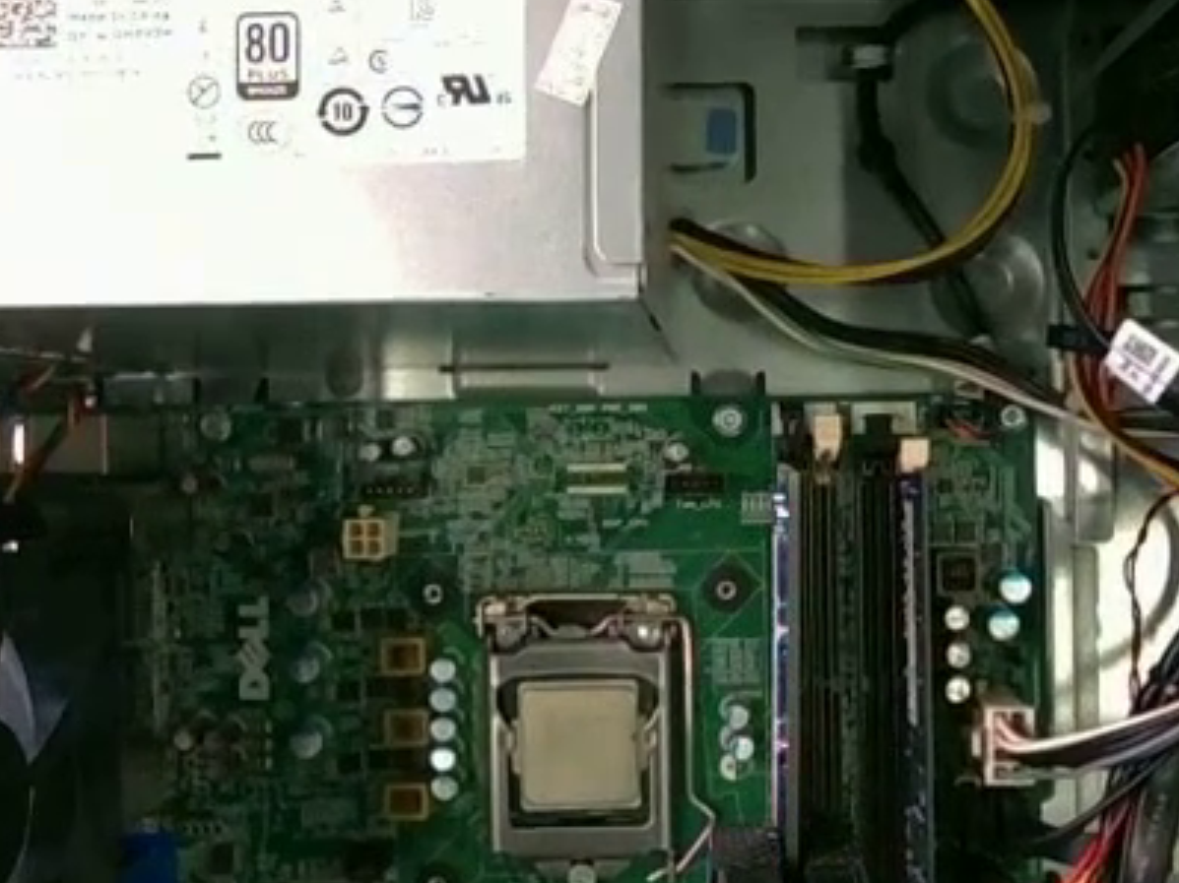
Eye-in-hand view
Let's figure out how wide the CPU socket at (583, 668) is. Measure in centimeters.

4.5cm.

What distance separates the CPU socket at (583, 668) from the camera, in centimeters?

29.4cm.

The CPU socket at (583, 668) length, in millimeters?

66mm.

